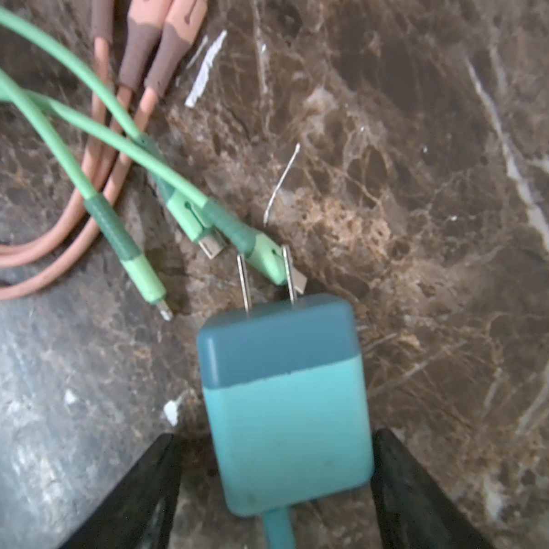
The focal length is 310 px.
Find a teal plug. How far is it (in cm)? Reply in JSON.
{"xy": [281, 353], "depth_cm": 7.5}
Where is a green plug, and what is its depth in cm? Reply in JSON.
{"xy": [100, 210], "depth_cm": 8.4}
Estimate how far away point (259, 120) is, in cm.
10.2
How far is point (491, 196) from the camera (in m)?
0.110
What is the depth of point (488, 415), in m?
0.110
